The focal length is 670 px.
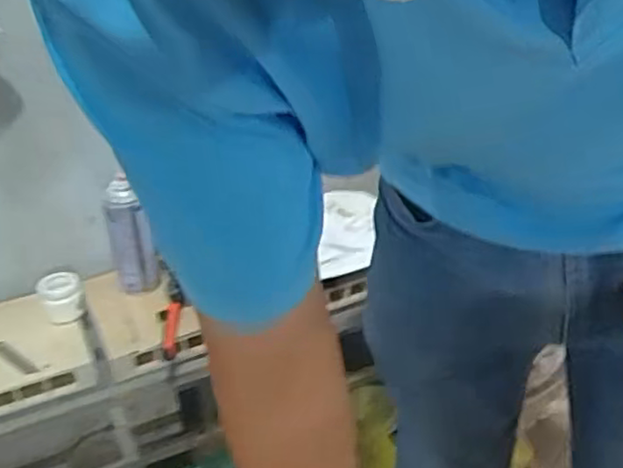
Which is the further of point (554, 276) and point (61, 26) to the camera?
point (554, 276)

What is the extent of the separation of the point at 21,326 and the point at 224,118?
75.6cm

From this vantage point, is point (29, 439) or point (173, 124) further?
point (29, 439)

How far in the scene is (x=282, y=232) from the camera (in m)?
0.346

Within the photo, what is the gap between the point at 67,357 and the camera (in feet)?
2.931

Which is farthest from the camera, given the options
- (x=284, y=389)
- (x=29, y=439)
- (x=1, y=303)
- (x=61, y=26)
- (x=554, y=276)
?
(x=29, y=439)

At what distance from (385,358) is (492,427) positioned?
13.6cm

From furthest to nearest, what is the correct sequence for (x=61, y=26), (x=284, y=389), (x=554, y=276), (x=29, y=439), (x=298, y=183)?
(x=29, y=439) → (x=554, y=276) → (x=284, y=389) → (x=298, y=183) → (x=61, y=26)

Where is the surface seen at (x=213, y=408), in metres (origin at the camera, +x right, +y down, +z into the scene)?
(-0.169, 0.300, 1.135)

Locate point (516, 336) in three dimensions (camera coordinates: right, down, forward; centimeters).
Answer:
(18.2, 9.1, 60.5)

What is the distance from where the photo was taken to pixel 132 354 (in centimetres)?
89.2

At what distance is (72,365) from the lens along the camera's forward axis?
872 millimetres

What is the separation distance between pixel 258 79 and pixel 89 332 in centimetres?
73.2

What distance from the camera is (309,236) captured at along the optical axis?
35.9 cm

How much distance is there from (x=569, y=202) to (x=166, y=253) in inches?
13.79

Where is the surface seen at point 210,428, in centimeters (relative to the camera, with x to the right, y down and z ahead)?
(-17.2, 33.1, 112.7)

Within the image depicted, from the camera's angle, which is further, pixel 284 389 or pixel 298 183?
pixel 284 389

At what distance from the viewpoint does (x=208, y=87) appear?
268mm

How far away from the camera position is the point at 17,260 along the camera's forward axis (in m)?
0.979

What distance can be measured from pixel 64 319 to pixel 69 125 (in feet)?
0.920

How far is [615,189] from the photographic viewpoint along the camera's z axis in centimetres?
53.8

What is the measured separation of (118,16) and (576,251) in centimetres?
43.4

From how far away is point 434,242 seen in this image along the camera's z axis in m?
0.610
